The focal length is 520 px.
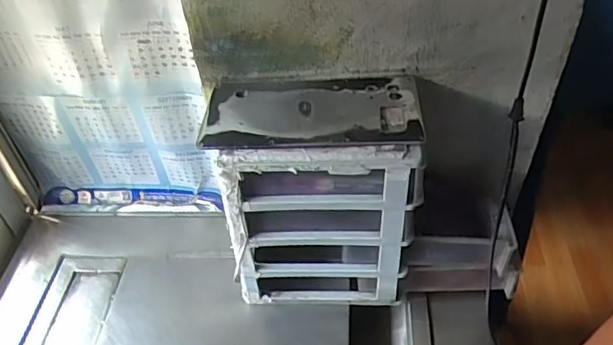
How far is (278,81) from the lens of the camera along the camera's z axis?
2.078 feet

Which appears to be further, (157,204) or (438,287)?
(157,204)

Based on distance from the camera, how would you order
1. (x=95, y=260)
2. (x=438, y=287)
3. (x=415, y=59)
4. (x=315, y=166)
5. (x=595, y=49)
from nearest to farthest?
(x=315, y=166), (x=415, y=59), (x=438, y=287), (x=95, y=260), (x=595, y=49)

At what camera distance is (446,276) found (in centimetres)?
66.6

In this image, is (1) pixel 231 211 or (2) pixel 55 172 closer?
(1) pixel 231 211

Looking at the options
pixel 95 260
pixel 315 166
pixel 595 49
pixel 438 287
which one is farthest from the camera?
pixel 595 49

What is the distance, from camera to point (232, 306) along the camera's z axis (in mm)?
705

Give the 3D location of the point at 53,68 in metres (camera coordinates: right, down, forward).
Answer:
(-0.326, -0.134, 0.673)

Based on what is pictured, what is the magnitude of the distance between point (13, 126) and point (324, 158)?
48.7cm

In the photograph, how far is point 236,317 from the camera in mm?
694

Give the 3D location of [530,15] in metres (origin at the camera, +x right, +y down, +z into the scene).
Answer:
(0.239, -0.168, 0.558)

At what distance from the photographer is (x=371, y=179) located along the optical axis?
560mm

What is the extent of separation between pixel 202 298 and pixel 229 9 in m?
0.384

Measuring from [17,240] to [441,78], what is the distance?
65.2cm

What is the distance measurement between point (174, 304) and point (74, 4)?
40.0cm

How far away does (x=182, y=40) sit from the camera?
2.095 feet

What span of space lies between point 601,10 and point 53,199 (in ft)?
4.208

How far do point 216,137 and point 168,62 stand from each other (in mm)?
163

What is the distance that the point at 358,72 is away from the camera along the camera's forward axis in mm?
621

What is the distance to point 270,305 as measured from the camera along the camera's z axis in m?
0.691

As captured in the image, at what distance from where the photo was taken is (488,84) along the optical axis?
0.626 meters

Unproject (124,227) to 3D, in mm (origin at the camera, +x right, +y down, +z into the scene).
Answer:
(-279, 84, 800)

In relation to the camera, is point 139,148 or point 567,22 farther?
point 139,148
